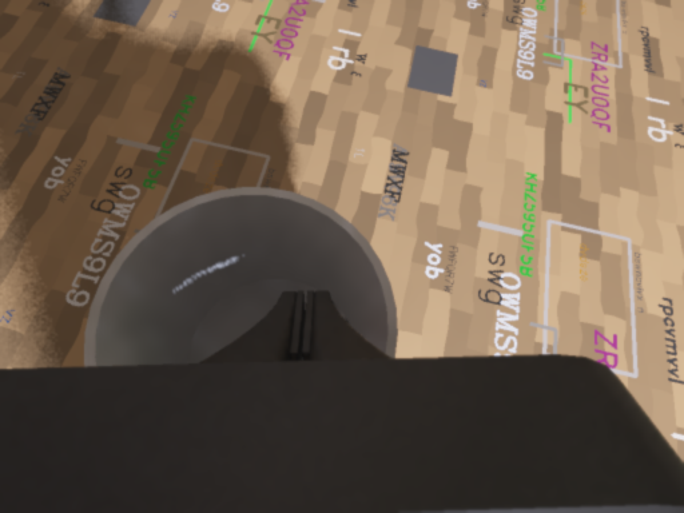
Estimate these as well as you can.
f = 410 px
does the mug at (233, 277) exceed 30cm in distance from the camera
Yes or no? no
Answer this for the image: the surface at (404, 160) closer to the camera than the surface at (331, 10)? Yes or no? yes
depth check: the surface at (628, 250) beyond the surface at (458, 87)? Yes or no? no
